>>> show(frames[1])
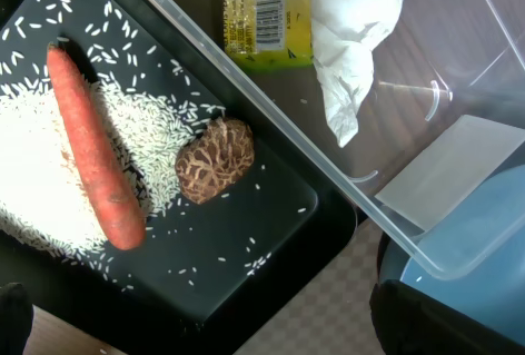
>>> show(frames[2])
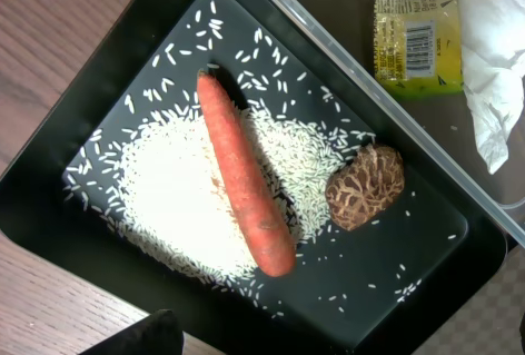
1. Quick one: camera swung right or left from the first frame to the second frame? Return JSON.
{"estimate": "left"}
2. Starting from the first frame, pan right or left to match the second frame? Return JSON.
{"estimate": "left"}
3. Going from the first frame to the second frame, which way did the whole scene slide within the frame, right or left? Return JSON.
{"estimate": "right"}
